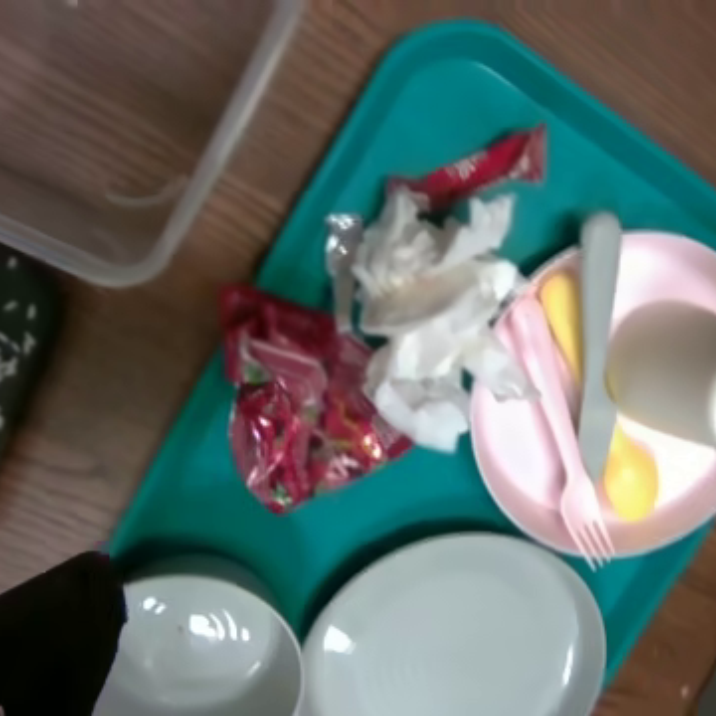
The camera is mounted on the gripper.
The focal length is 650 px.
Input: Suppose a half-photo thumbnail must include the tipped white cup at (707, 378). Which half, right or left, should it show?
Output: right
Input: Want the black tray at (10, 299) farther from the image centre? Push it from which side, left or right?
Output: right
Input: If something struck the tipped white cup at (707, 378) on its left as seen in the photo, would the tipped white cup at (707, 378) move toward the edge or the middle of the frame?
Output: the edge
